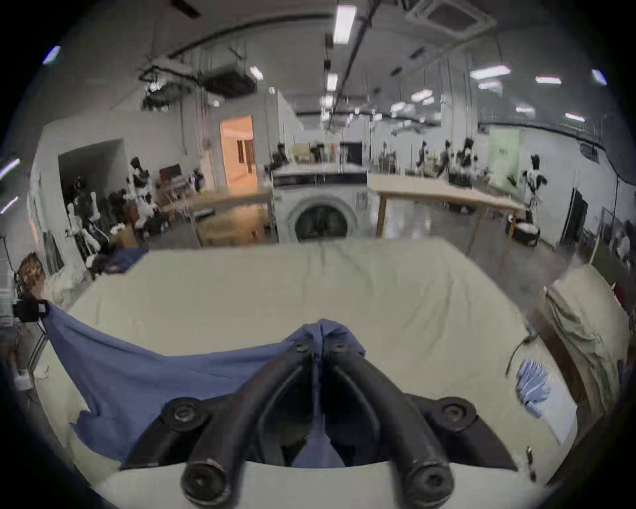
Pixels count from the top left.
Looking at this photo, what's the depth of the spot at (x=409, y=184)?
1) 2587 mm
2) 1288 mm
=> 2)
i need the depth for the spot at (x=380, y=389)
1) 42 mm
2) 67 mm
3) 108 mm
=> 2)
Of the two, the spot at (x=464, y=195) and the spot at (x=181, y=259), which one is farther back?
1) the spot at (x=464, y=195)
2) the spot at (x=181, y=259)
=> 1)
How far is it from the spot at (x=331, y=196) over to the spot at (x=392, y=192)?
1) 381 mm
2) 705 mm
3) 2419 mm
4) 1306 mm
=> 1)
